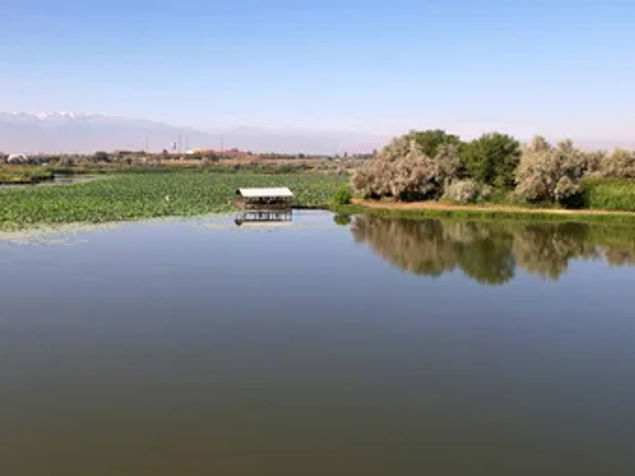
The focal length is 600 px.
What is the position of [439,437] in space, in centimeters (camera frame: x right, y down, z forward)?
(276, 461, 1428)

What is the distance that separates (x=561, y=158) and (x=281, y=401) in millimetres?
57918

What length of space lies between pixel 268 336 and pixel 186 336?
114 inches

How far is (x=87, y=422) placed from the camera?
13.9 metres

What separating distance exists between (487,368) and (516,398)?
2.24m

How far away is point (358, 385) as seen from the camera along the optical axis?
1713 centimetres

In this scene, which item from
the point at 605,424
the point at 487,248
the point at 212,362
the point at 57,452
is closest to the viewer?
the point at 57,452

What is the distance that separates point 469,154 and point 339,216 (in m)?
20.6

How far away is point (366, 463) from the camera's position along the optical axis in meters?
12.9

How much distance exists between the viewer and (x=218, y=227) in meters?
51.2

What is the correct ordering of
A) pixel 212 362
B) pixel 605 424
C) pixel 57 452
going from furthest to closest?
pixel 212 362, pixel 605 424, pixel 57 452

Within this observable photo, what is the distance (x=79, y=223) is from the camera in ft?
163

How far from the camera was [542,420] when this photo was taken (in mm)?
15517

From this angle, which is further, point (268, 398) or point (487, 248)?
point (487, 248)

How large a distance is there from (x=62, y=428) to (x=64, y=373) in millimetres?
3511

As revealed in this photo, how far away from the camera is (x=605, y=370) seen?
19.5 m

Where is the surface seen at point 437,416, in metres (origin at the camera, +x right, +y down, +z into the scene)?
(2.93, 4.45, 15.36)

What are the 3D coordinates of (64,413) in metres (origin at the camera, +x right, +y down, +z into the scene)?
(-6.31, 4.37, 14.39)

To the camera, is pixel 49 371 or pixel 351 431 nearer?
pixel 351 431

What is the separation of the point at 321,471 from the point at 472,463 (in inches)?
129

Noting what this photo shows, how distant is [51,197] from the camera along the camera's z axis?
236 feet

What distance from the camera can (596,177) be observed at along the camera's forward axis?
72271mm
